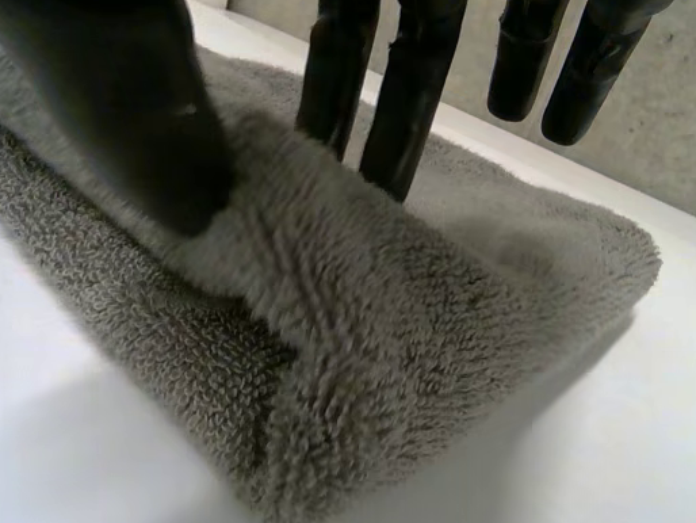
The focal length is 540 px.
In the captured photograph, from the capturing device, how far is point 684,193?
1.837 feet

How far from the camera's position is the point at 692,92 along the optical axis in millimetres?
539

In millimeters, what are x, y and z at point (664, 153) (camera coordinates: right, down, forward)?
(341, -116, 566)

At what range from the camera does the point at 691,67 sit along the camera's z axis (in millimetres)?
536

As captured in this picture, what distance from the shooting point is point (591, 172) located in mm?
599

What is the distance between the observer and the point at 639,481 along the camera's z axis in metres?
0.208

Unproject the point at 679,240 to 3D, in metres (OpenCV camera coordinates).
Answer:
(0.292, -0.019, 0.464)

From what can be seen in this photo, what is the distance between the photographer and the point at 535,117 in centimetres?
64.2

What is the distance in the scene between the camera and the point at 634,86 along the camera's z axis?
1.874 ft

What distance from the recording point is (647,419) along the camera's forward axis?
0.779ft
